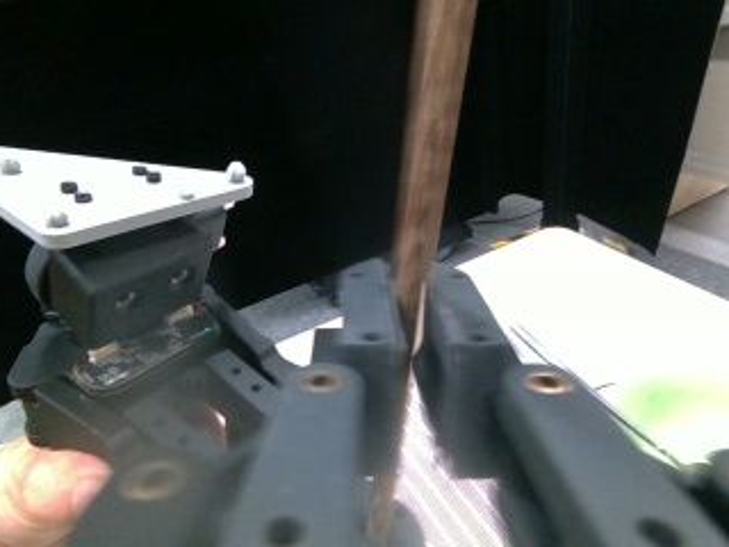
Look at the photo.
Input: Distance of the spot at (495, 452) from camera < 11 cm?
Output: Yes
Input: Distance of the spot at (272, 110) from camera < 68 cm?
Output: No
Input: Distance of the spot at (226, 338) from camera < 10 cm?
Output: No
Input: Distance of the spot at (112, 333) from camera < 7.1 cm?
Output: No
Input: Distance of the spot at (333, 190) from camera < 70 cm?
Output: No
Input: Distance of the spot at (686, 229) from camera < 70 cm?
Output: No
